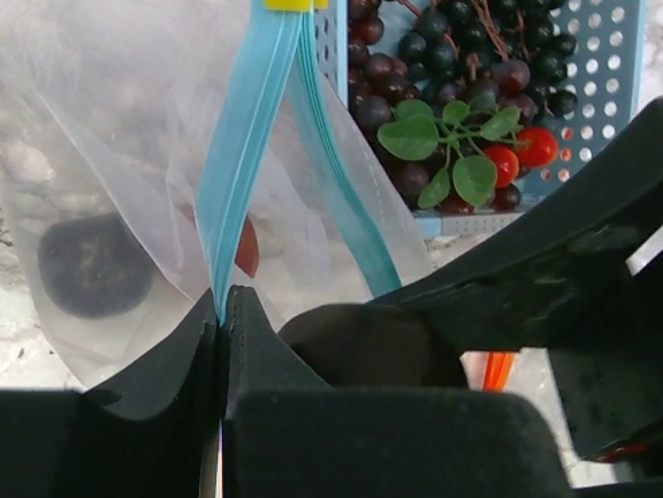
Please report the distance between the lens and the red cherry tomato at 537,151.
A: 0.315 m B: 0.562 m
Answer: A
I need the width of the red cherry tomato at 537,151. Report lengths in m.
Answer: 0.023 m
